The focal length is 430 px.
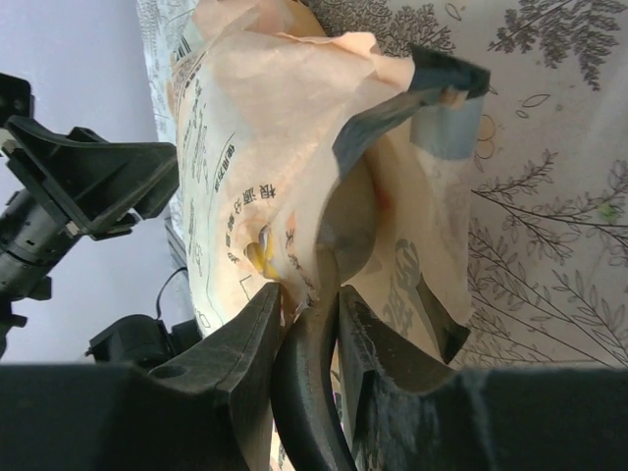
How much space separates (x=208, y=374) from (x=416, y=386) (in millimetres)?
34

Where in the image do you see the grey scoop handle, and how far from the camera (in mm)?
(315, 343), 114 mm

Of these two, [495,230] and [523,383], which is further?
[495,230]

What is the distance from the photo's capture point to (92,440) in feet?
0.100

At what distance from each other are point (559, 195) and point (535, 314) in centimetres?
4.7

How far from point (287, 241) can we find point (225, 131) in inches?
2.28

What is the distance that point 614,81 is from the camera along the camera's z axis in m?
0.120

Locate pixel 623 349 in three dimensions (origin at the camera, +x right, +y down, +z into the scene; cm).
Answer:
(9.9, 3.6, 13.4)

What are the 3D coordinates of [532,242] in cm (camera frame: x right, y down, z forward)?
(7.9, 0.3, 15.3)

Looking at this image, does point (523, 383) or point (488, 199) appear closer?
point (523, 383)

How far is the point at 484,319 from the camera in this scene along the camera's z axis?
0.181m

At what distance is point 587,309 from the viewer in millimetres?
141

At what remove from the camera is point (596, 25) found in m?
0.120

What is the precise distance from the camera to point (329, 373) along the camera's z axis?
111 millimetres

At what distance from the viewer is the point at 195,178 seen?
187 mm

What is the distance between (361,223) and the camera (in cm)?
16.1

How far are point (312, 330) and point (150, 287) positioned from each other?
29.46 inches

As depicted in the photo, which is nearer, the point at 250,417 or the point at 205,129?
the point at 250,417
